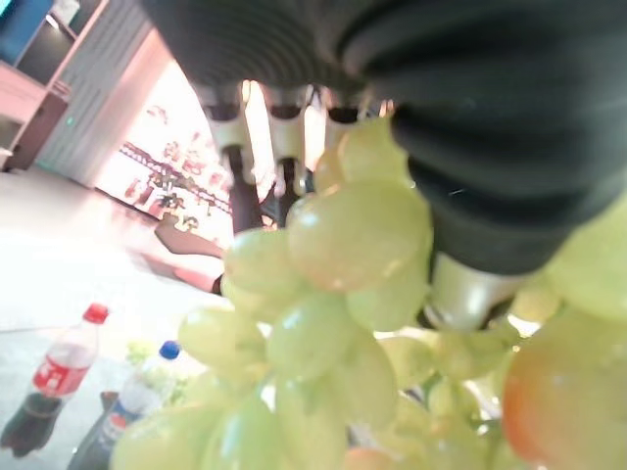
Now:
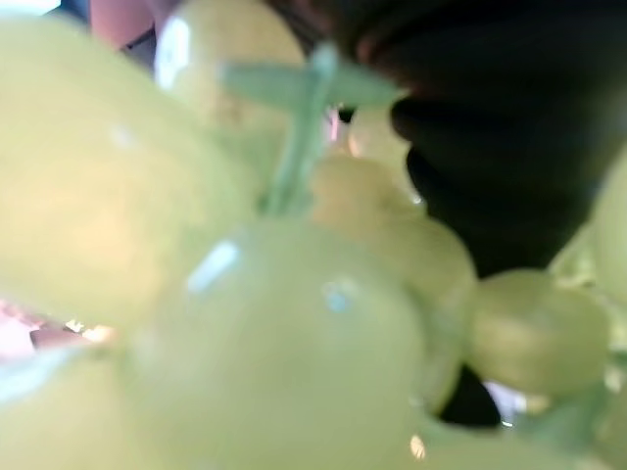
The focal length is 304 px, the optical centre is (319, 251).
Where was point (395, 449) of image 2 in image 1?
out of view
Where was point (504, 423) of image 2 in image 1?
out of view
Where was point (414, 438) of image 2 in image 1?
out of view
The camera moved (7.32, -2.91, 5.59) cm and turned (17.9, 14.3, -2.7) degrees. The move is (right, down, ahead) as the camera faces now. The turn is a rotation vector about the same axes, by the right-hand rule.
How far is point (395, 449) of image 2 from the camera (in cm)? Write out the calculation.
In image 1: out of view, so can't triangulate
Estimated depth ≈ 6.1 cm
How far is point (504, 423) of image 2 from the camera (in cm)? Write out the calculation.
In image 1: out of view, so can't triangulate
Estimated depth ≈ 5.8 cm
